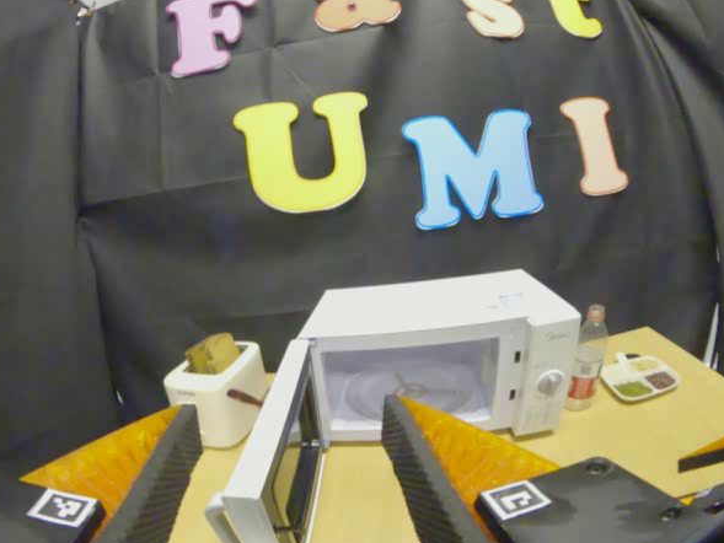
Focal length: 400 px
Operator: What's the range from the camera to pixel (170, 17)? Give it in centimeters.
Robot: 87 centimeters.
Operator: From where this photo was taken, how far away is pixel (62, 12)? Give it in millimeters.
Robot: It's 718 millimeters away.
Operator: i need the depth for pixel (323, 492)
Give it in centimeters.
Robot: The depth is 54 centimeters.
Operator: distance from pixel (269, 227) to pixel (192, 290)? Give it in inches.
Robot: roughly 11 inches
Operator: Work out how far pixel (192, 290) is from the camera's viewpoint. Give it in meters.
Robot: About 0.97 meters from the camera.
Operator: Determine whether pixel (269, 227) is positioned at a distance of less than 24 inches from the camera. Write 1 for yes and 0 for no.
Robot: 0
